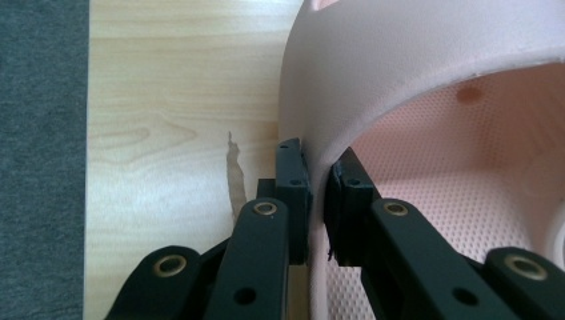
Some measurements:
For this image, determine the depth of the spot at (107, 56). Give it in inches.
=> 6.5 in.
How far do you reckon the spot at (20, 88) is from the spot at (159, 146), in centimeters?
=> 87.1 cm.
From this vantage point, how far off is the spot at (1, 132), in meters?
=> 0.708 m.
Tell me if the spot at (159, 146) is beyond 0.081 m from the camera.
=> Yep.
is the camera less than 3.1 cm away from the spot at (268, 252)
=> Nope.
